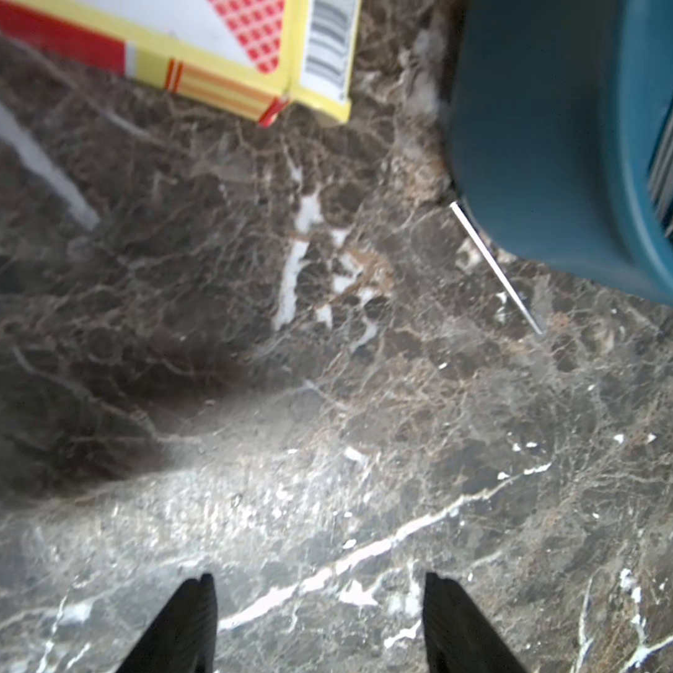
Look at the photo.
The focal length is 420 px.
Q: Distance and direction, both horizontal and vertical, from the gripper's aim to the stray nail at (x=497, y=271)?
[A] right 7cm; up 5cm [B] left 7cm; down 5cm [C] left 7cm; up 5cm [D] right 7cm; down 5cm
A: A
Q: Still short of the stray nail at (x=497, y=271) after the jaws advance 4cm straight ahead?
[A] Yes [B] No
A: A
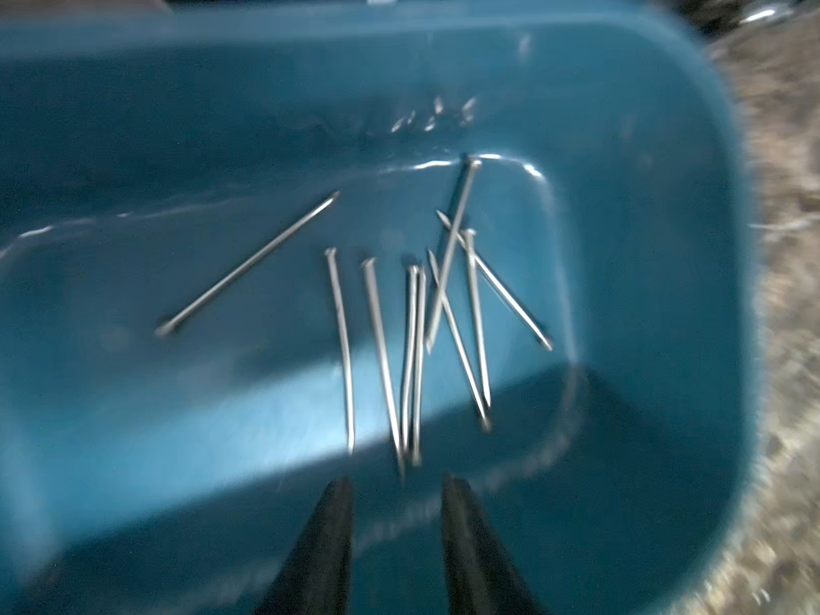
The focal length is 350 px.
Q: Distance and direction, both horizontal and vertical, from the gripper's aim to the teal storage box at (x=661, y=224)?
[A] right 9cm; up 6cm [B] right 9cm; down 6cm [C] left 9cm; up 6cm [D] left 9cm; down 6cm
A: A
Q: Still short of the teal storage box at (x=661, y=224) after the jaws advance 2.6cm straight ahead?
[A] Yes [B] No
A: A
